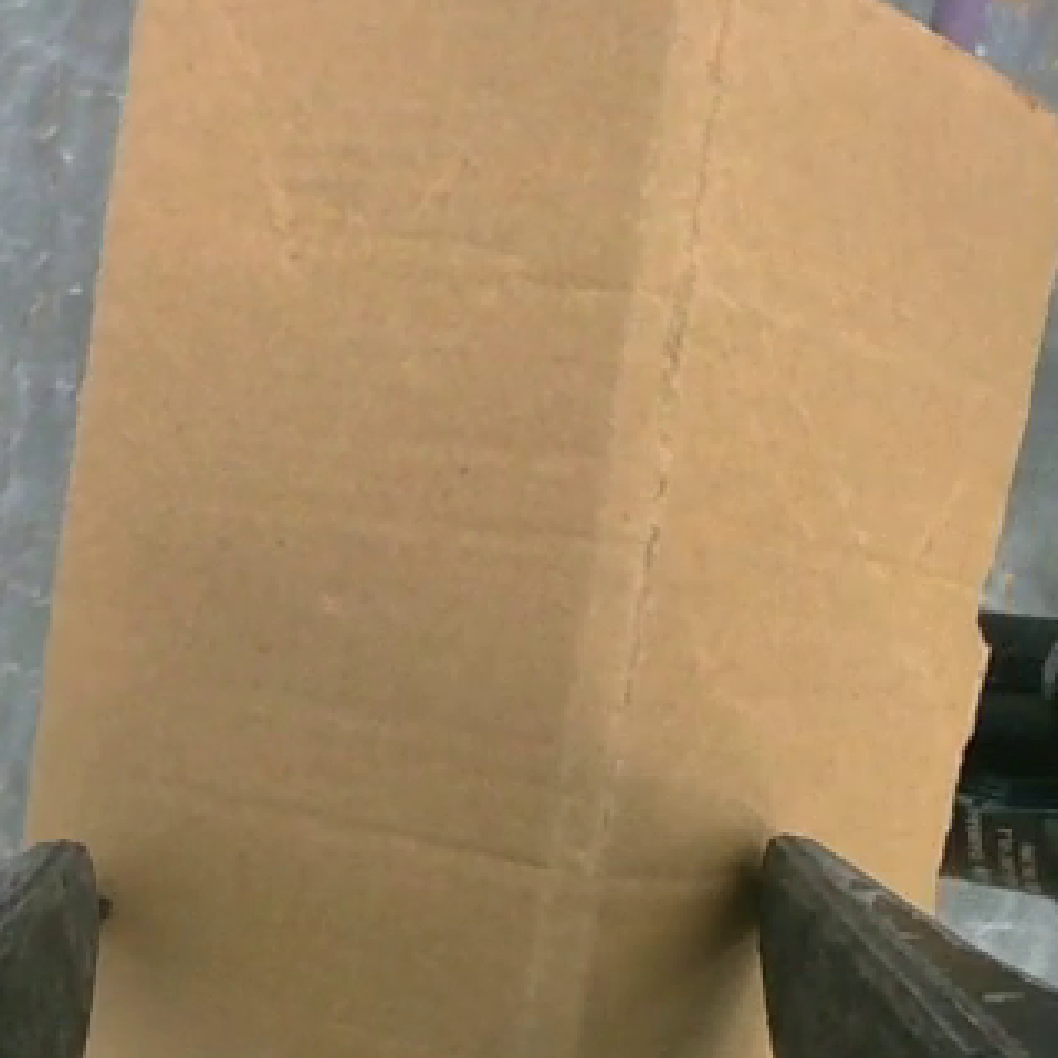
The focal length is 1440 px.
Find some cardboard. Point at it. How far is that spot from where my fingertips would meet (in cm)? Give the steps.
Where the fingertips would meet: at (425, 863), depth ≈ 14.9 cm
Cardboard: at (592, 217), depth ≈ 13.1 cm
Forward = object depth - fingertip depth = 13.1 - 14.9 = -1.8 cm
Right of the fingertips ≈ 1.5 cm
Down from the fingertips ≈ -6.1 cm
Straight-line distance = sqrt(forward^2 + right^2 + down^2) = sqrt((-1.8)^2 + 1.5^2 + (-6.1)^2) = 6.5 cm
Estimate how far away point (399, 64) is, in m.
0.139
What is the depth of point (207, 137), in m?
0.149
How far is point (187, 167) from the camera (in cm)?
15.1
